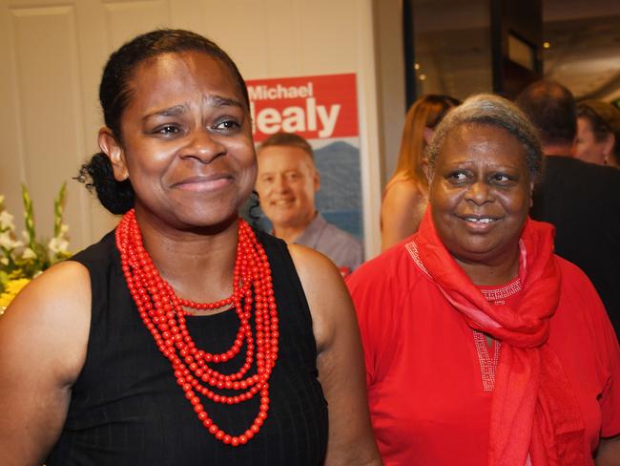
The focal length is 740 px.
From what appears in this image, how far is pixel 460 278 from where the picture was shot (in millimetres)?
1771

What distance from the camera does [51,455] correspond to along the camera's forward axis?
1.27 meters

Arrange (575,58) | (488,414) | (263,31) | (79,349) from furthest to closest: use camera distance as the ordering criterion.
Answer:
1. (575,58)
2. (263,31)
3. (488,414)
4. (79,349)

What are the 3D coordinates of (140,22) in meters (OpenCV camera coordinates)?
(-0.91, -1.12, 3.95)

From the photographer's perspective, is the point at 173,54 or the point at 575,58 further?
the point at 575,58

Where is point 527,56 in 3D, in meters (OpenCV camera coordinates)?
(1.34, -1.09, 4.58)

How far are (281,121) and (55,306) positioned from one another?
2802 millimetres

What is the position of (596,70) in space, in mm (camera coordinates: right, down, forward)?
(4479, -2541, 11555)

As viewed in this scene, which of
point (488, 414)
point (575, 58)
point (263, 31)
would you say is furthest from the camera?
point (575, 58)

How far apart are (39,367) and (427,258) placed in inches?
39.0

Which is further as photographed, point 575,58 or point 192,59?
point 575,58

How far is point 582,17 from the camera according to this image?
7.70 metres

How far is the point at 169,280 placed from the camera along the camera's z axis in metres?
1.37

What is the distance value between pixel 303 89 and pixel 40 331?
9.43 ft

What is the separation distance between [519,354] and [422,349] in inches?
9.1

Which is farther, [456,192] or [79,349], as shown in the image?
[456,192]

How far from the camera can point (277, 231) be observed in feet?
13.1

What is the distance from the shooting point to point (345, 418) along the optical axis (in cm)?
149

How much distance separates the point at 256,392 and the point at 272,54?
2870 millimetres

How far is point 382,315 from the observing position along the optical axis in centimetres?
181

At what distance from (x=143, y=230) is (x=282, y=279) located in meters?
0.29

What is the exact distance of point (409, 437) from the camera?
173 centimetres

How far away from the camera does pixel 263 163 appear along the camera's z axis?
152 inches
